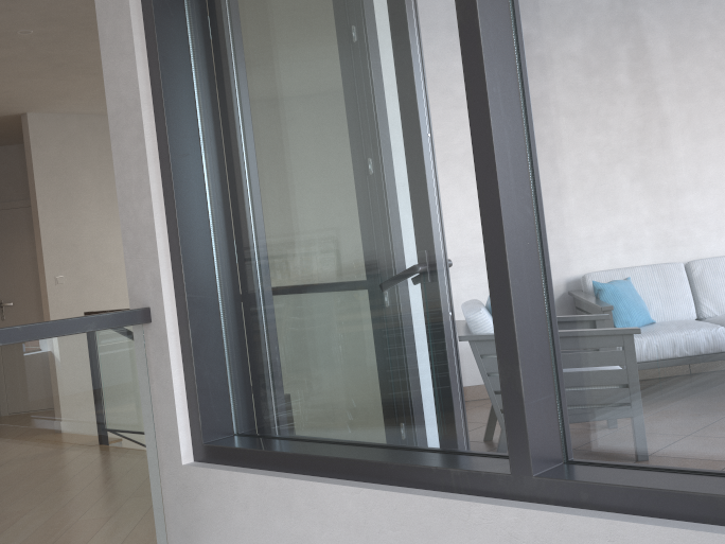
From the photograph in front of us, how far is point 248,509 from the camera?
8.98 feet

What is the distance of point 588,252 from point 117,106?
168 centimetres

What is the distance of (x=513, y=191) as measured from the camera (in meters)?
2.10

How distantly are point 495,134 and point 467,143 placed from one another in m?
0.20

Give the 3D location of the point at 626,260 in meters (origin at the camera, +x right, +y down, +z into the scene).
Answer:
(0.56, -0.03, 2.01)

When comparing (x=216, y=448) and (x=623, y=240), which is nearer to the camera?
(x=623, y=240)

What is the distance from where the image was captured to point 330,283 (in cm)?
266

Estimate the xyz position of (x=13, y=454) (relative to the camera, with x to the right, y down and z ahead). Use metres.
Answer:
(-0.99, 0.52, 2.68)

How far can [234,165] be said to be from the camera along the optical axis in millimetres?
2906

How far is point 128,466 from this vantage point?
293 cm

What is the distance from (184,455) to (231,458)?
0.20 m

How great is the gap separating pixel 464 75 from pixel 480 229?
0.38 m

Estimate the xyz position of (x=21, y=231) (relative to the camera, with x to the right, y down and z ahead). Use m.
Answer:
(-3.43, -0.41, 9.46)

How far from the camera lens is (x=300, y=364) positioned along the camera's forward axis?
9.11ft

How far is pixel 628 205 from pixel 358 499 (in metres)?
1.01

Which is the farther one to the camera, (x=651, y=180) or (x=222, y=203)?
(x=222, y=203)

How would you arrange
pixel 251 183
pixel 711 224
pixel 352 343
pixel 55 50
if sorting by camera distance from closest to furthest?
pixel 711 224 < pixel 352 343 < pixel 251 183 < pixel 55 50

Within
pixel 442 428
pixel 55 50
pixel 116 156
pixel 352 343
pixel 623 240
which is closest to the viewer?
pixel 623 240

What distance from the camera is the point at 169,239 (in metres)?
2.97

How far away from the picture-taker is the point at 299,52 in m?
2.66

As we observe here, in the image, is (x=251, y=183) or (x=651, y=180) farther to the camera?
(x=251, y=183)

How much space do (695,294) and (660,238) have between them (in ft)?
0.44

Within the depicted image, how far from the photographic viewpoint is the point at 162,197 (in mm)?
2967
